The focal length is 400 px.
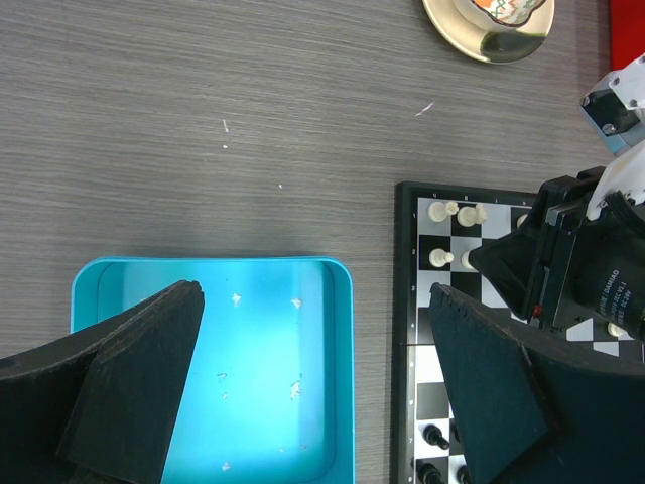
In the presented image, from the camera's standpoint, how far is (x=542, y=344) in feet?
0.283

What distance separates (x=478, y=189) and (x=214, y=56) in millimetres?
259

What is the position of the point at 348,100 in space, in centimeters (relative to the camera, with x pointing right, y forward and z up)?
(2.2, 35.6, 12.9)

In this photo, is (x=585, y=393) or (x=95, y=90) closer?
(x=585, y=393)

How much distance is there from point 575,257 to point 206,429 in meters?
0.285

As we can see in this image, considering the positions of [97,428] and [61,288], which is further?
[61,288]

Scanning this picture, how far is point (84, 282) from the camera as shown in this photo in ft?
0.863

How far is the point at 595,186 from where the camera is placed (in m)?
0.226

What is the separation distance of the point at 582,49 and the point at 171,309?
0.506 m

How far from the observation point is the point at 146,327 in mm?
101

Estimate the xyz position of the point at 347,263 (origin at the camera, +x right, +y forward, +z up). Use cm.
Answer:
(2.1, 34.5, -1.7)

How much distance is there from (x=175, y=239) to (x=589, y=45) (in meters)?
0.475

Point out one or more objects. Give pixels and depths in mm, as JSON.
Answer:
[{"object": "black cylindrical arm housing", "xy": [615, 292], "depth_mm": 209}]

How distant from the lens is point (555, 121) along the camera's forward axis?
411 mm

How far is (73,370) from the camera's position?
0.072m

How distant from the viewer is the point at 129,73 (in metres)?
0.312

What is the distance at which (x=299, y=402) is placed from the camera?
328mm

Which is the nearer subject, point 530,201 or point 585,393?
point 585,393
